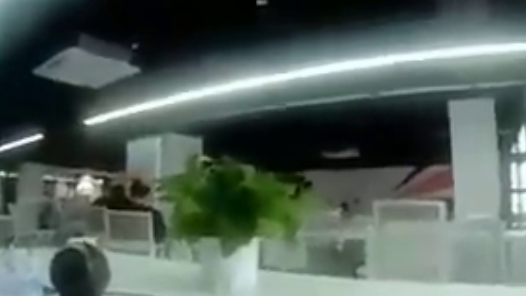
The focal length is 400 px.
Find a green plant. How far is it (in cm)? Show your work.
Location: (230, 202)
Edge pixels: (161, 183), (296, 230)
Span in the image = √((296 − 161)² + (230 − 183)²) = 143 px
True span ≈ 33.7 cm
Distance from the camera = focal length × true span ÷ span in the image = 400 × 33.7 ÷ 143 = 94.3 cm
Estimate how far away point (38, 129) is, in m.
5.14
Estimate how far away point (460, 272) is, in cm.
115.9
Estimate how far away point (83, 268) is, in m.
0.55
